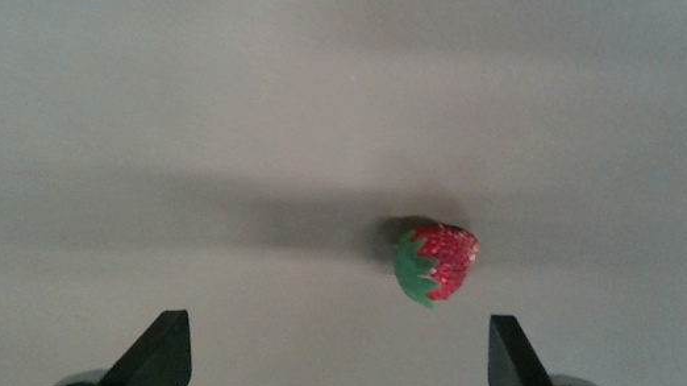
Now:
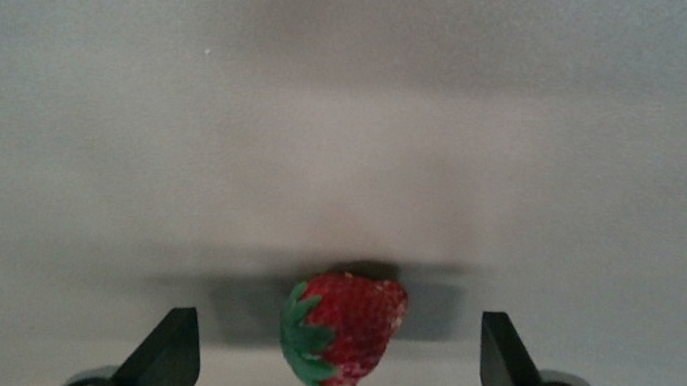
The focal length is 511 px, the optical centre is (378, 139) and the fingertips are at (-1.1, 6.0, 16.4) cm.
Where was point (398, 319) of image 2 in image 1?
[473, 255]
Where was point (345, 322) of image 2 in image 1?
[442, 255]
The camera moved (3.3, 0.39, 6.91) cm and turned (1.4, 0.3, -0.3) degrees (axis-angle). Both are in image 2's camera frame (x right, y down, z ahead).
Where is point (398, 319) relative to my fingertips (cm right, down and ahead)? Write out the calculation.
Same point in image 1: (473, 255)
Lens distortion: small
Without the rotation = (473, 255) rotated by (-1.4, -0.3, 0.3) degrees = (470, 269)
Parallax in x = 470 - 398 = 72 px
Pixels from centre = 470 - 378 = 92 px
Depth = (focal length * move right - pixels from centre * move ahead) / parallax = (511 * 3.3 - 92 * 6.91) / 72 = (1686.3 - 635.72) / 72 = 1050.58 / 72 = 14.6 cm
Right of the camera = (x - centre x) * depth / focal length = (398 - 378) * 14.6 / 511 = 0.6 cm
Down from the camera = (y - centre y) * depth / focal length = (319 - 139) * 14.6 / 511 = 5.1 cm
From the fingertips = (right, down, depth) - fingertips = (0.6, 5.1, 14.6) - (-1.1, 6.0, 16.4) = (1.7, -0.9, -1.8) cm
Between the fingers? yes
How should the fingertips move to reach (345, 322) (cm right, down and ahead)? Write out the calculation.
Same point in image 1: (442, 255)
Lens distortion: small
Without the rotation = (442, 255) rotated by (-1.4, -0.3, 0.3) degrees = (439, 268)
Parallax in x = 439 - 345 = 94 px
Pixels from centre = 439 - 378 = 61 px
Depth = (focal length * move right - pixels from centre * move ahead) / parallax = (511 * 3.3 - 61 * 6.91) / 94 = (1686.3 - 421.51) / 94 = 1264.79 / 94 = 13.5 cm
Right of the camera = (x - centre x) * depth / focal length = (345 - 378) * 13.5 / 511 = -0.9 cm
Down from the camera = (y - centre y) * depth / focal length = (322 - 139) * 13.5 / 511 = 4.8 cm
From the fingertips = (right, down, depth) - fingertips = (-0.9, 4.8, 13.5) - (-1.1, 6.0, 16.4) = (0.2, -1.2, -2.9) cm
Between the fingers? maybe
